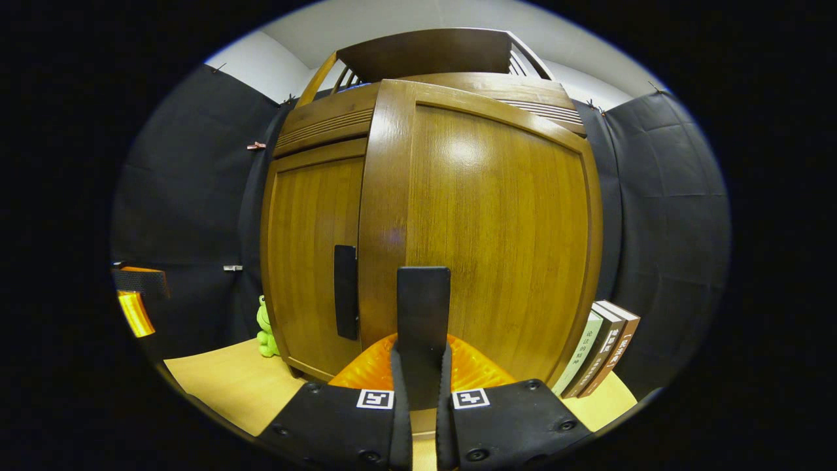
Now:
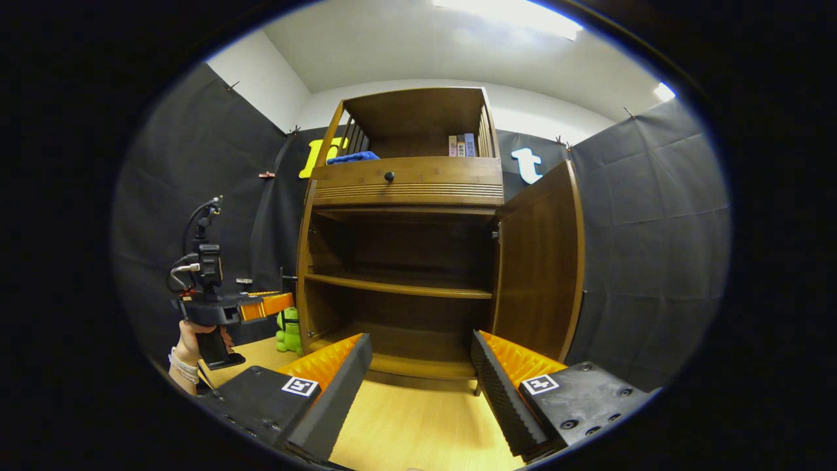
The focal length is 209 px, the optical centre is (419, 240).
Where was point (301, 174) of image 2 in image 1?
hidden
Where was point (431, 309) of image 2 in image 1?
hidden
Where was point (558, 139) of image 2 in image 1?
[590, 102]
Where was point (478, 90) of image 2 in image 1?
[503, 33]
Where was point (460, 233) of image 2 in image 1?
hidden
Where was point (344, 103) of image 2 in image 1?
[337, 53]
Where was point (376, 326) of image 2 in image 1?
hidden
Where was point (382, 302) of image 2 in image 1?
hidden
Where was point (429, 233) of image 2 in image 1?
hidden
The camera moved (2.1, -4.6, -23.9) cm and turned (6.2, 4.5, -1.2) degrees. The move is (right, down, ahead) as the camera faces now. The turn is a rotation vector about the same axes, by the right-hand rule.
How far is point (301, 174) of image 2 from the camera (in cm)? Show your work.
Same point in image 1: hidden, so can't triangulate
Depth ≈ 105.1 cm
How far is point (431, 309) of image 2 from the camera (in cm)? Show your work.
Same point in image 1: hidden, so can't triangulate
Depth ≈ 86.9 cm
